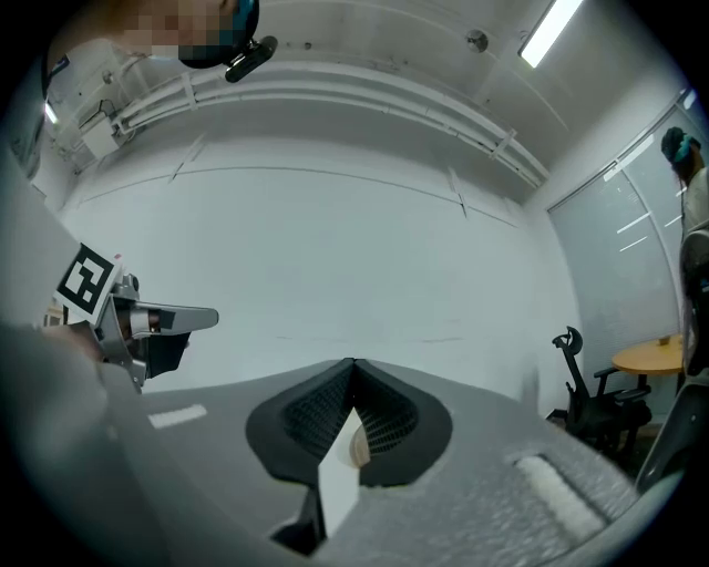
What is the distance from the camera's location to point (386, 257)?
900mm

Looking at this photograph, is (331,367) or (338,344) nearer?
(331,367)

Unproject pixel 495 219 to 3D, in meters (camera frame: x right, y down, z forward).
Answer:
(1.308, -0.559, 1.236)

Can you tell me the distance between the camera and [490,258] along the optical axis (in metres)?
1.059

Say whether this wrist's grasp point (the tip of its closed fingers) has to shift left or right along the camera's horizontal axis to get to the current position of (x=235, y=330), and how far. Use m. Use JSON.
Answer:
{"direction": "left", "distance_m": 0.543}

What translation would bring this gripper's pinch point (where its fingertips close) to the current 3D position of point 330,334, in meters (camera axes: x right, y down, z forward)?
(-0.102, 0.197, 0.627)

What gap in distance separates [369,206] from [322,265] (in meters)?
0.485

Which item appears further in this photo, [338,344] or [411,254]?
[411,254]

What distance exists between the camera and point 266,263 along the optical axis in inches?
30.62

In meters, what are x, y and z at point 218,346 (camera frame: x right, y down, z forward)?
(-0.631, 0.307, 0.622)

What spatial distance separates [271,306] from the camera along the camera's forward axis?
72.5 cm

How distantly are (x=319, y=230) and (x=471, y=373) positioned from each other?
1.188 meters

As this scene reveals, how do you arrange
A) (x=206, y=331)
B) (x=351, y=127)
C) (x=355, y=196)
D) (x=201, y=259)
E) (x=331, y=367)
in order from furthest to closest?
(x=351, y=127)
(x=355, y=196)
(x=201, y=259)
(x=206, y=331)
(x=331, y=367)

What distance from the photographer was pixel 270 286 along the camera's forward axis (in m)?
0.750

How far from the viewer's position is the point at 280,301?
0.738 metres

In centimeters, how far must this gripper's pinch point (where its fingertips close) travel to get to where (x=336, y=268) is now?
73.9

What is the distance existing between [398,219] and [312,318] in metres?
0.764

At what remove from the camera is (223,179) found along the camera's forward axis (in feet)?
2.892

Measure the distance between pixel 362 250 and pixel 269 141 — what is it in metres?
1.264

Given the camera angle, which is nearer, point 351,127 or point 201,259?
point 201,259

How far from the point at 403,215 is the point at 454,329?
758mm

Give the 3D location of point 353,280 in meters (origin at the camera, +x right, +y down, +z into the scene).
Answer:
(-0.004, 0.004, 0.828)

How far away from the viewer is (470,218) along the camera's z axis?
3.762 ft

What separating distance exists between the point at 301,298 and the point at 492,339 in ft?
3.849

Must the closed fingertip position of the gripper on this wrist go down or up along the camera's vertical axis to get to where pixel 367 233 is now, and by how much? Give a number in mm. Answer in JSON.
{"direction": "up", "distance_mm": 319}

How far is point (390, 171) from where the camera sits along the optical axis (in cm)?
116.9

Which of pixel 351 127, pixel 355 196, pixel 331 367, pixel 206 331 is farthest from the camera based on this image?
pixel 351 127
